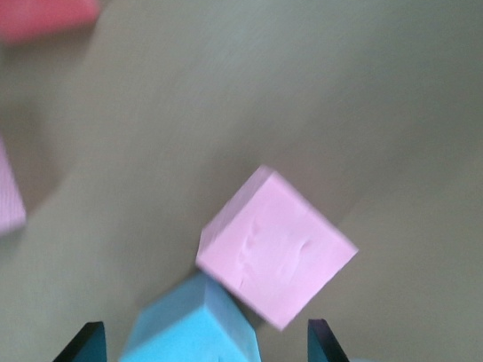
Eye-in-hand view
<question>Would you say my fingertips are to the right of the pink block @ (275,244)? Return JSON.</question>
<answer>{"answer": false}</answer>
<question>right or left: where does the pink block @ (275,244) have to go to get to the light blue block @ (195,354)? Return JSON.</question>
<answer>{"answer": "left"}</answer>
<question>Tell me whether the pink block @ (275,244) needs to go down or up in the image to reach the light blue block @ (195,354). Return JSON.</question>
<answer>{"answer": "down"}</answer>
